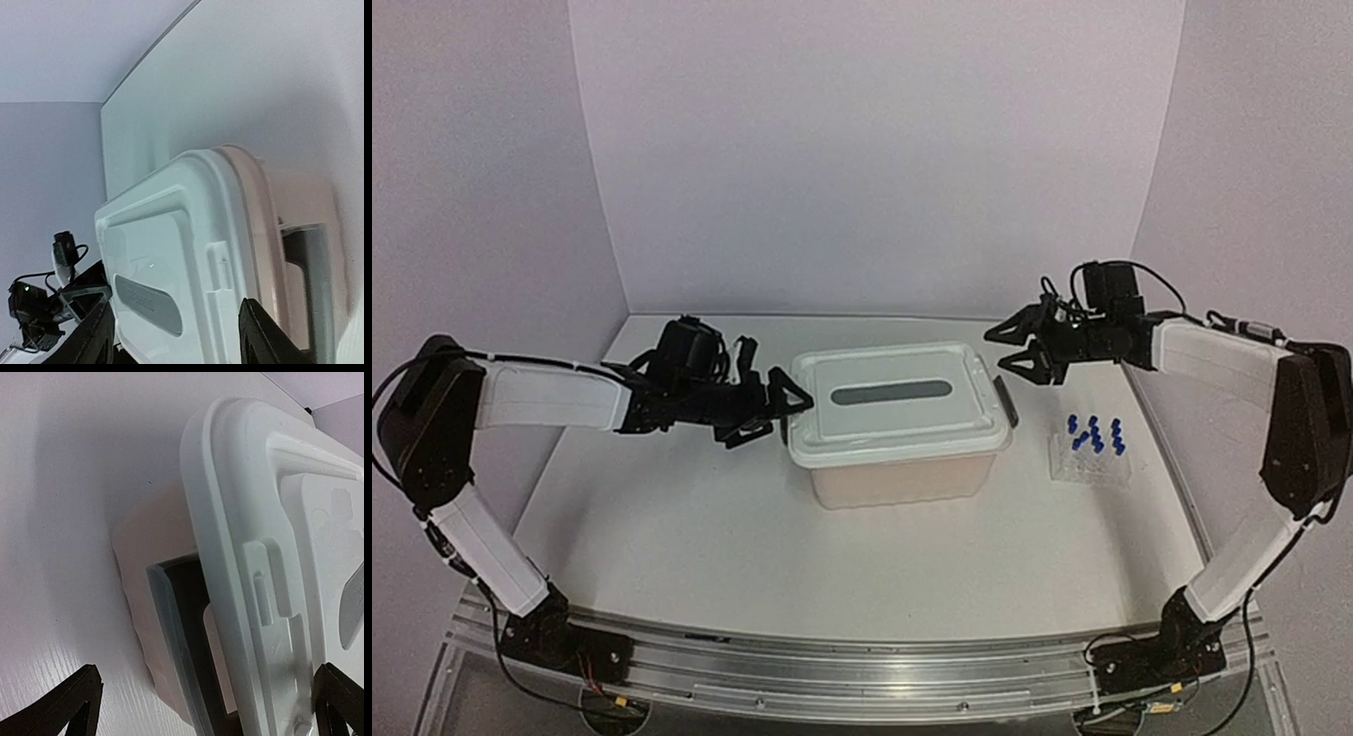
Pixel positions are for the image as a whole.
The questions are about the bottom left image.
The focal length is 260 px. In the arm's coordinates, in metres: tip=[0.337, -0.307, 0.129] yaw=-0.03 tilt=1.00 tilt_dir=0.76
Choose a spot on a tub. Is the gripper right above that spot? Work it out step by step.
Tub: at (234, 542)
Where the gripper would land: (207, 682)
Gap right in the image ≈ -0.020 m, ignoring height (the point only appears right of the landing spot because of the viewpoint)
Gap up in the image ≈ 0.048 m
Image right, in the arm's axes = (cos(yaw), sin(yaw)) = (cos(-0.03), sin(-0.03)) = (1.000, -0.030)
Image up, in the arm's axes = (-sin(yaw), cos(yaw)) = (0.030, 1.000)
Move = gap right · image right + gap up · image up = -0.020 · (1.000, -0.030) + 0.048 · (0.030, 1.000) = (-0.019, 0.049) m
Goal = tip + move = (0.337, -0.307) + (-0.019, 0.049) = (0.318, -0.258) m
Distance to move = √((-0.019)² + 0.049²) = 0.053 m
Lined up (within 0.02 m)? 0.053 ≥ 0.02, so no
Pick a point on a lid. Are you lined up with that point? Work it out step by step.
Lid: at (291, 561)
Where the gripper would land: (207, 682)
Gap right in the image ≈ 0.000 m
Gap up in the image ≈ 0.045 m
Image right, in the arm's axes = (cos(yaw), sin(yaw)) = (cos(-0.03), sin(-0.03)) = (1.000, -0.030)
Image up, in the arm's axes = (-sin(yaw), cos(yaw)) = (0.030, 1.000)
Move = gap right · image right + gap up · image up = 0.000 · (1.000, -0.030) + 0.045 · (0.030, 1.000) = (0.001, 0.045) m
Goal = tip + move = (0.337, -0.307) + (0.001, 0.045) = (0.338, -0.262) m
Distance to move = √(0.001² + 0.045²) = 0.045 m
Lined up (within 0.02 m)? 0.045 ≥ 0.02, so no
